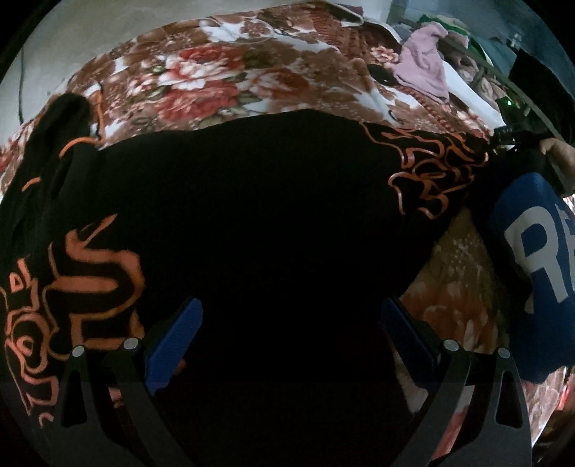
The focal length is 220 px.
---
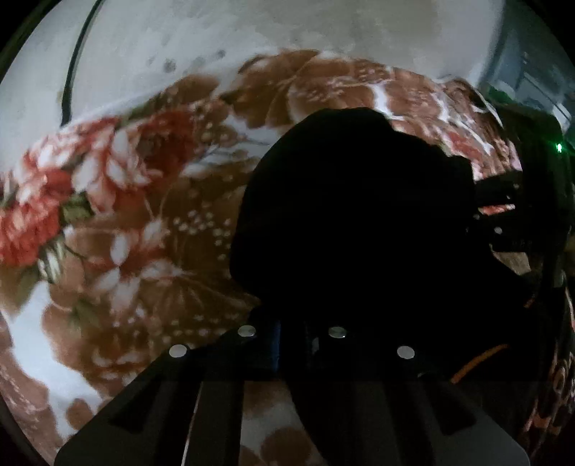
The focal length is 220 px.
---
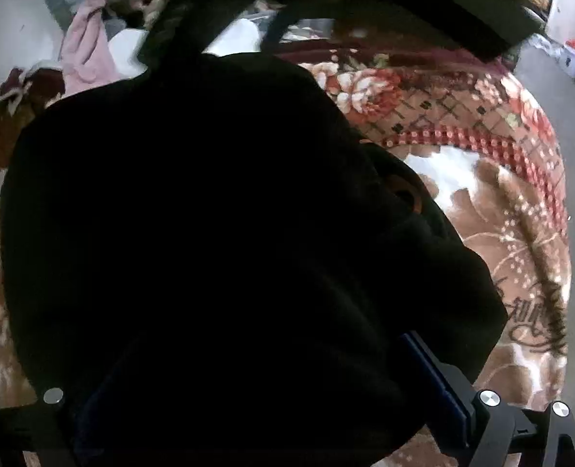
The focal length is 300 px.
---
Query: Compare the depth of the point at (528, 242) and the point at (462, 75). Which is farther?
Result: Probably the point at (462, 75).
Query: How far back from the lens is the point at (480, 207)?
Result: Depth: 27.2 centimeters.
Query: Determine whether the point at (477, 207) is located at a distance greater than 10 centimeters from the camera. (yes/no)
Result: Yes.
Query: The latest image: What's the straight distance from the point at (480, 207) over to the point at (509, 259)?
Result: 6.4 centimeters
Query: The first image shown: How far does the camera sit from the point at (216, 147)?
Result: It's roughly 19.5 centimeters from the lens.
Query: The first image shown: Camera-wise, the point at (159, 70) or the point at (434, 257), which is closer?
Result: the point at (434, 257)
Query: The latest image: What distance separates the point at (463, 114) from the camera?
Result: 30.4 centimeters.
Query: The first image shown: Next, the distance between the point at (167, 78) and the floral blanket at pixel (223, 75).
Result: 11.6 centimeters or so.
